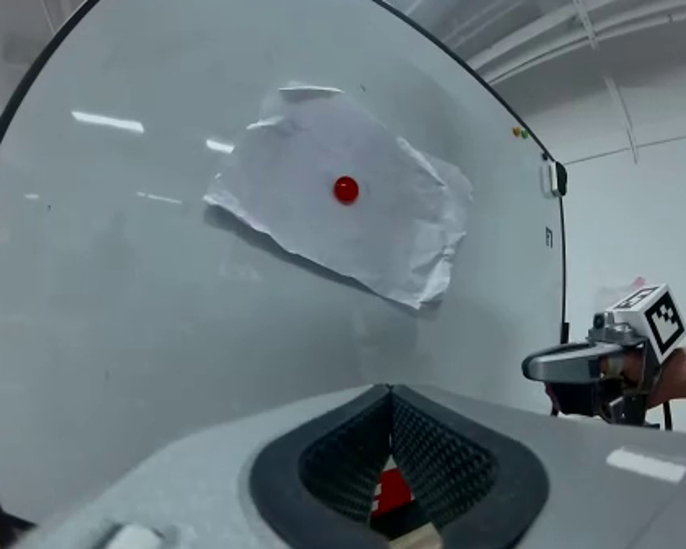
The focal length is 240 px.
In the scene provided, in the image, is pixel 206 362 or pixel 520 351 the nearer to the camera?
pixel 206 362

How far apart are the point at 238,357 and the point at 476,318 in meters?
0.365

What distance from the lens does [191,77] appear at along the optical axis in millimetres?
216

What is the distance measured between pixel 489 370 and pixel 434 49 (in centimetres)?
67.1

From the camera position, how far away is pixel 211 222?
0.230 metres

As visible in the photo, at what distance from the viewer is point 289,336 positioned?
25.7cm

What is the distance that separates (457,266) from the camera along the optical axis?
0.366 metres

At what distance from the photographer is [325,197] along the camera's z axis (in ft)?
0.902

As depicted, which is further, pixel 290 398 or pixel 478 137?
pixel 478 137

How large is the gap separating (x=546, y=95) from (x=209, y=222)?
2197 mm

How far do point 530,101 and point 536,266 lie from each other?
172.9 centimetres

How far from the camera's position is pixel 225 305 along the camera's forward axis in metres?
0.233

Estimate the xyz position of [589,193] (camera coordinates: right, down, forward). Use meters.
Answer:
(1.365, -0.467, 0.925)

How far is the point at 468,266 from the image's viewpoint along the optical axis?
1.238 ft

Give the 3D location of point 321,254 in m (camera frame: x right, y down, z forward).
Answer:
(-0.023, -0.021, 0.270)

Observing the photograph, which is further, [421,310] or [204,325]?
[421,310]

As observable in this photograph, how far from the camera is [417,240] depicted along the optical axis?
0.309 metres

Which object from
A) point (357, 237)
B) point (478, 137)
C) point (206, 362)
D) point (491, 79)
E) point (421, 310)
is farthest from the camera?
point (491, 79)

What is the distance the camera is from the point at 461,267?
0.371 metres

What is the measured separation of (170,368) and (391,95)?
1.481 feet

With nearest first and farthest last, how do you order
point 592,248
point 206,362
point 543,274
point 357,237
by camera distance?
point 206,362 → point 357,237 → point 543,274 → point 592,248

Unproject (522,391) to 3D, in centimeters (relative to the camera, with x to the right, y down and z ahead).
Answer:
(41.1, 28.7, 45.4)

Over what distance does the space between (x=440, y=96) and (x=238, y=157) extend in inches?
15.14
